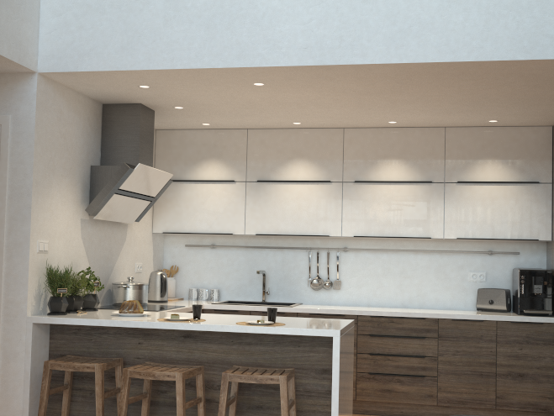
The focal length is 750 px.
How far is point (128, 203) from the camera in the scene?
5766 mm

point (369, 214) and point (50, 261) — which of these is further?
point (369, 214)

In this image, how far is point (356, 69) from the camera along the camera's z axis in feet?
14.7

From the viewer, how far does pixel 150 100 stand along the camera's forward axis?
18.2 feet

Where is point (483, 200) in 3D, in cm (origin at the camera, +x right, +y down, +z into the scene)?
(172, -6, 619)

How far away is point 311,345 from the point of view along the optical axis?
178 inches

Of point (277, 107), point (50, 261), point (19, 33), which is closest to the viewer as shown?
point (19, 33)

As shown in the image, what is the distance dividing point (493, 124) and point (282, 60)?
2.43m

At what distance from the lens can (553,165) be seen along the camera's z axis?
6.06 meters

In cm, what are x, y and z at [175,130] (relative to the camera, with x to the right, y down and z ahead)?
(-92, -70, 678)

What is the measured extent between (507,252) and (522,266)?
0.18 metres

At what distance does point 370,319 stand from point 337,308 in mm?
335

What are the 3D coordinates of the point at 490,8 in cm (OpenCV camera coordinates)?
(121, -113, 424)

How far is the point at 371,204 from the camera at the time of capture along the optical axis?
20.9 ft

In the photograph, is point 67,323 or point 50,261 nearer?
point 67,323

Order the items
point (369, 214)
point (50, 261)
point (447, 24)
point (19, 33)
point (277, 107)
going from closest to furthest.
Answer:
1. point (447, 24)
2. point (19, 33)
3. point (50, 261)
4. point (277, 107)
5. point (369, 214)

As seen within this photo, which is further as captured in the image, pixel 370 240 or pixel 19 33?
pixel 370 240

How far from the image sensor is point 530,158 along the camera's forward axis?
6.13 m

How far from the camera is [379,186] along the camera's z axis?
251 inches

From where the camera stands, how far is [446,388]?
5.88m

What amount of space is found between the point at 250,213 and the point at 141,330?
2.07 metres

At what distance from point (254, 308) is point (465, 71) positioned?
2.76 meters

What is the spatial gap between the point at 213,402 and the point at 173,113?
2454 millimetres
